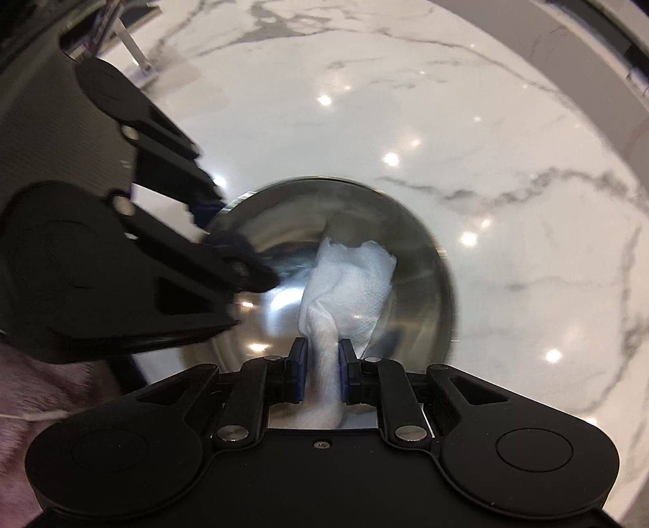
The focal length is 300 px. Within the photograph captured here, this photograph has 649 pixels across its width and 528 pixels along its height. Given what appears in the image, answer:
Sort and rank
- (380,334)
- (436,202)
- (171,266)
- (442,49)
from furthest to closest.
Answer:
(442,49) → (436,202) → (380,334) → (171,266)

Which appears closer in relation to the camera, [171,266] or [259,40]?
[171,266]

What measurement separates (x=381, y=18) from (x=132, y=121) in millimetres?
393

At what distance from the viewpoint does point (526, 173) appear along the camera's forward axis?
23.6 cm

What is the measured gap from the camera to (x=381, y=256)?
0.14m

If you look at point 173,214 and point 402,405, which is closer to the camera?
point 402,405

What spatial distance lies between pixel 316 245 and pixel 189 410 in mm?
121

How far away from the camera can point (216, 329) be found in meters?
0.10

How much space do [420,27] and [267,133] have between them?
289 millimetres

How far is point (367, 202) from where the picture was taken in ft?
0.47

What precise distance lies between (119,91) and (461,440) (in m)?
0.17

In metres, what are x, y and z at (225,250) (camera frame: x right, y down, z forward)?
(-0.043, -0.010, 0.130)

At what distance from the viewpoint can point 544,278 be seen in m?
0.21

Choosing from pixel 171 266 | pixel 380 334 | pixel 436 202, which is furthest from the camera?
pixel 436 202

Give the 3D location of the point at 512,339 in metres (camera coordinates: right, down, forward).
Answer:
(0.146, 0.051, 0.197)

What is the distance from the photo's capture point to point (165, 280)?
0.280 feet

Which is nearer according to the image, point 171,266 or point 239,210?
point 171,266

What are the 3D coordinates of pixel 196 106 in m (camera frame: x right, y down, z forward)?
(-0.132, -0.175, 0.264)

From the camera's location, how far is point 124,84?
0.10m

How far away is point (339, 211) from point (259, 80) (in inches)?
8.86

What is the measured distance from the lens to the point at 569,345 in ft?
0.63

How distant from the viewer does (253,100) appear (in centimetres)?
26.2

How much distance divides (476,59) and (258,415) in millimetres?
437
